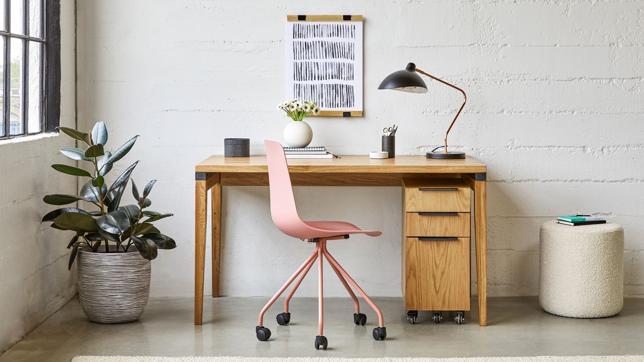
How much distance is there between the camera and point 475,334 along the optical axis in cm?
281

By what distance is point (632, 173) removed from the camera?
3.43 m

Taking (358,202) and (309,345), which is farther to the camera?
(358,202)

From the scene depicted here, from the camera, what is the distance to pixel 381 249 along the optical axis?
11.5ft

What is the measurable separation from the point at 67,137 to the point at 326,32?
1.52m

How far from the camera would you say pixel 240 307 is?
328 cm

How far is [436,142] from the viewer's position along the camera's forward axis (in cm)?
345

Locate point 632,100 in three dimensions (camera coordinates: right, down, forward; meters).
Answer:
(1.73, -0.45, 3.40)

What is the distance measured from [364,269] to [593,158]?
4.72ft

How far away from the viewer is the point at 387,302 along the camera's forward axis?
132 inches

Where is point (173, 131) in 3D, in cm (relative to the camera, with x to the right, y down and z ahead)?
(-84, -28, 347)

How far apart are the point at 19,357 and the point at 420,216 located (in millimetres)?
1851

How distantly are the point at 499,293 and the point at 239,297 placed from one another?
4.90ft

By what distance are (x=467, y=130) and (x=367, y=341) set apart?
137cm

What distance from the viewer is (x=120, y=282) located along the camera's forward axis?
2895mm

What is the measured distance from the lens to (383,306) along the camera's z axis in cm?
329

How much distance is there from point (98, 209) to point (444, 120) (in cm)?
205

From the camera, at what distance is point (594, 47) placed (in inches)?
133

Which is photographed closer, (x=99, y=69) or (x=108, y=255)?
(x=108, y=255)

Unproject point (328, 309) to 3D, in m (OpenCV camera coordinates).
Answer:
(0.04, 0.68, 3.23)
